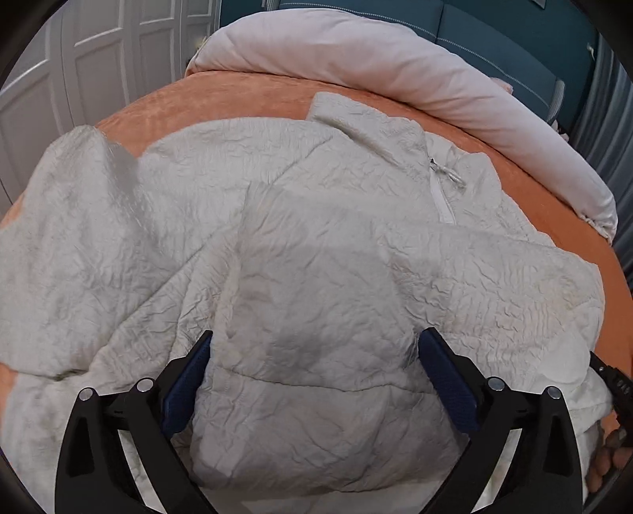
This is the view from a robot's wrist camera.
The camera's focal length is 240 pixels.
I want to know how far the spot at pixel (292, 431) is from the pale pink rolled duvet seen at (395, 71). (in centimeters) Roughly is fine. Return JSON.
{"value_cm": 64}
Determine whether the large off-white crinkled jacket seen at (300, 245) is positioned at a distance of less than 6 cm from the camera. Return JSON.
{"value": false}
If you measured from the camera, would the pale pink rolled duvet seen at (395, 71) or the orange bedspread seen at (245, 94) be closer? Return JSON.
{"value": "orange bedspread"}
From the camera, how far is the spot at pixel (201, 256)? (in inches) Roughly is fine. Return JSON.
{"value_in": 5}
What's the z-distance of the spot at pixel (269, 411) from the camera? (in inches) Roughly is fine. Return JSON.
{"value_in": 3}
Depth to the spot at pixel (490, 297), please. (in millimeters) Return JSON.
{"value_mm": 120}
